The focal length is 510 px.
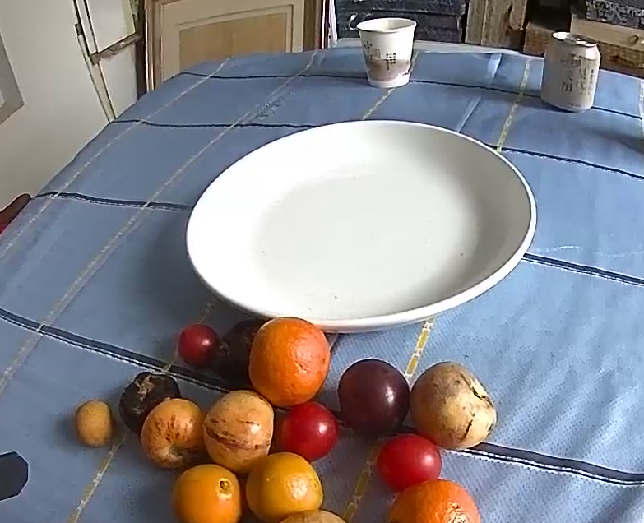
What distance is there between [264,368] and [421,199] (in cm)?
21.9

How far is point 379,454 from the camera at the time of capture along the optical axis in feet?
0.772

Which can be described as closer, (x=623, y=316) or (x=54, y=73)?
(x=623, y=316)

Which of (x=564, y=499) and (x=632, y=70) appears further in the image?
(x=632, y=70)

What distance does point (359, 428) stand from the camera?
255 mm

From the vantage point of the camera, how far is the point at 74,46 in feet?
4.548

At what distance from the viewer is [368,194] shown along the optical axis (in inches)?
16.74

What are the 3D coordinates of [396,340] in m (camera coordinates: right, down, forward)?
(0.047, 0.049, 0.314)

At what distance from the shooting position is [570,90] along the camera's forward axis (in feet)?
1.707

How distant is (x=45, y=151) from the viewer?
1379 millimetres

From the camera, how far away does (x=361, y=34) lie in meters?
0.598

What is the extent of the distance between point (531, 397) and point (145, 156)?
50.7 cm

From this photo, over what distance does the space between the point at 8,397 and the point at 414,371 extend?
31.5 centimetres

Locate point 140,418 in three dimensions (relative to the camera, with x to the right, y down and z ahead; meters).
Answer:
(-0.111, 0.086, 0.279)

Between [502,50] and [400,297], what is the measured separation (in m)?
1.293

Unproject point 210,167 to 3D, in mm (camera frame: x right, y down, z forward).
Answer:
(-120, -103, 530)

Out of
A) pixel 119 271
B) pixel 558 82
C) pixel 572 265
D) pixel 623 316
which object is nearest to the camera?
pixel 623 316

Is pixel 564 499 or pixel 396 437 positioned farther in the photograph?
pixel 396 437

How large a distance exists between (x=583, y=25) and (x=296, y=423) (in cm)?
136.6

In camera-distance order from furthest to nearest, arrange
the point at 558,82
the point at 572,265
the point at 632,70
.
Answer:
the point at 632,70
the point at 558,82
the point at 572,265

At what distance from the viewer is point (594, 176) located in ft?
1.410

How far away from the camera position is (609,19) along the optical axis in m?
1.106

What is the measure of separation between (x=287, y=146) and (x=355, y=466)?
304 millimetres
